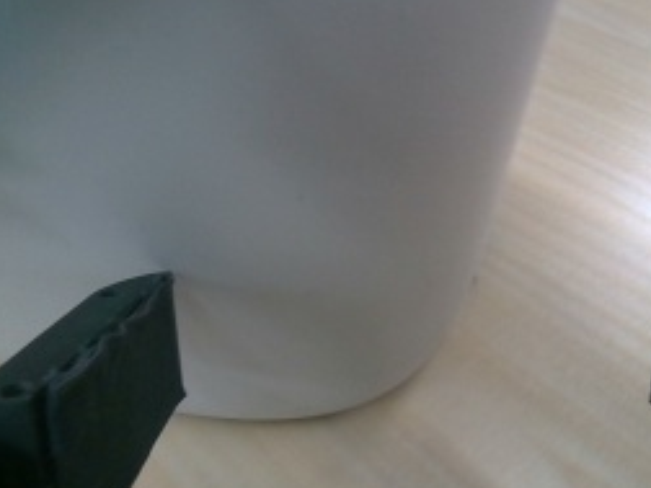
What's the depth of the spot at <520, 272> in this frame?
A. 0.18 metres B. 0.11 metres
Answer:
A.
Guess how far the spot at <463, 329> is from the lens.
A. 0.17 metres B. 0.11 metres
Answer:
A.
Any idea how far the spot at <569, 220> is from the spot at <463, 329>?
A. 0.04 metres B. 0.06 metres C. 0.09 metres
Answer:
B.
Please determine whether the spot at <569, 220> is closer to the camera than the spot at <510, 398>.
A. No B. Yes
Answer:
A.
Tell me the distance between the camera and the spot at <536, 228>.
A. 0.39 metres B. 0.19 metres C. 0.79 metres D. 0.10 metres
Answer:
B.
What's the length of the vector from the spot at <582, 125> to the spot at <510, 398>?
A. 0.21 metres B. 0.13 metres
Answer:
B.
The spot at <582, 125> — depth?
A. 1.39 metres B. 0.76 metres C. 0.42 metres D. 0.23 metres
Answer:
D.
